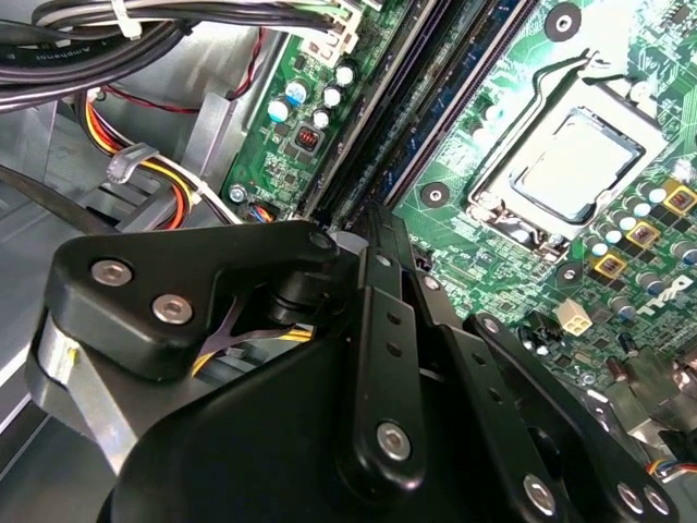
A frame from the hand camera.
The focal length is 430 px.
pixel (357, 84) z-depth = 155 millimeters
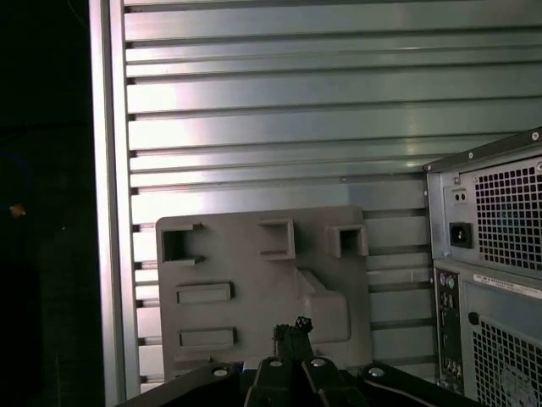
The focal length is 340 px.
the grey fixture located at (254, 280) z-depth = 348 millimeters
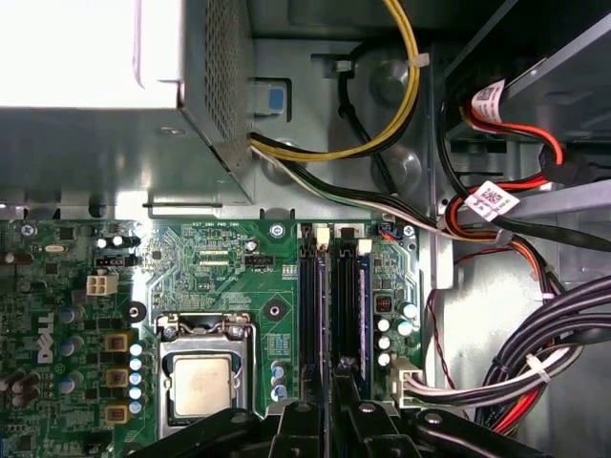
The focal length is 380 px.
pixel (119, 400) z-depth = 197 millimeters
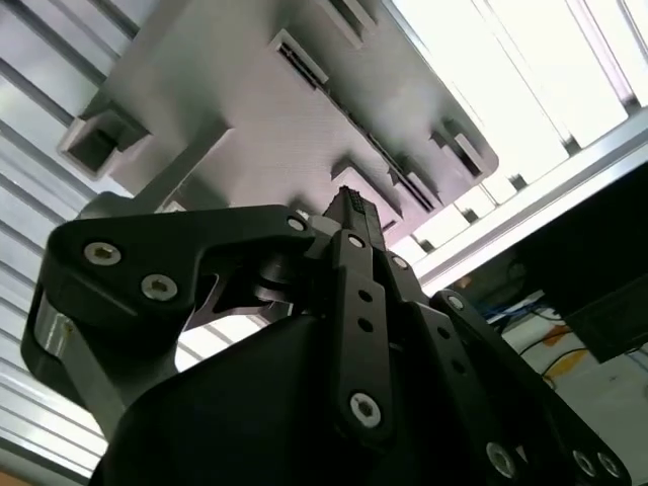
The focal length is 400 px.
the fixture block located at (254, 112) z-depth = 256 millimeters
